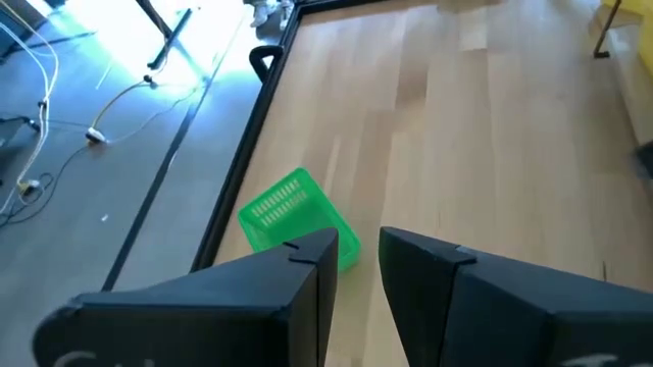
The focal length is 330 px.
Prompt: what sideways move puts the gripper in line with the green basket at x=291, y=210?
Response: Left: 66 mm.

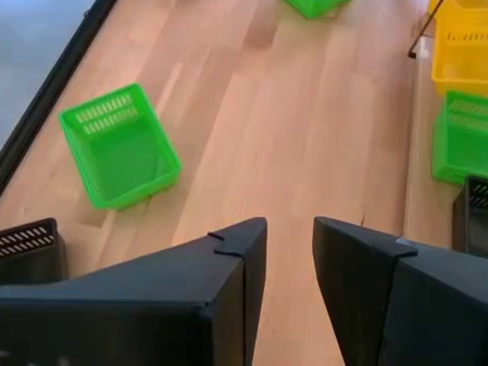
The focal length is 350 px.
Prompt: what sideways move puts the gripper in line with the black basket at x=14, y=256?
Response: Left: 309 mm.

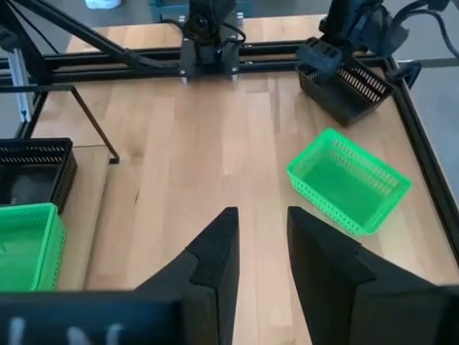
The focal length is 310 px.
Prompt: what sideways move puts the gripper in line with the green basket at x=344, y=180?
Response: Right: 168 mm.

